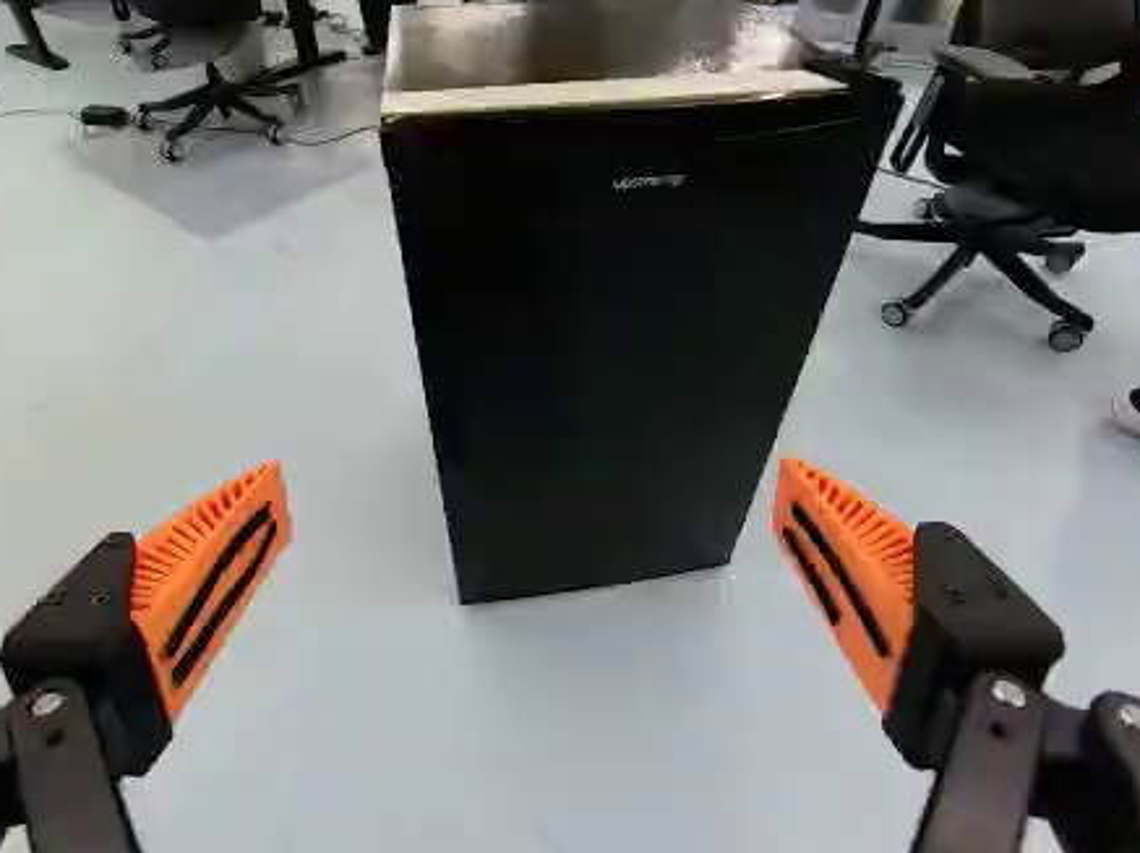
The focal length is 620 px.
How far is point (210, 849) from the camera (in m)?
0.76
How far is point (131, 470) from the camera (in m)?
1.21
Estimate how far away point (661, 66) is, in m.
0.60
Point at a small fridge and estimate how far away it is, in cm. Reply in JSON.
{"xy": [624, 340], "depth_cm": 68.2}
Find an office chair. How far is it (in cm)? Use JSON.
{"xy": [1068, 79], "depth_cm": 151.3}
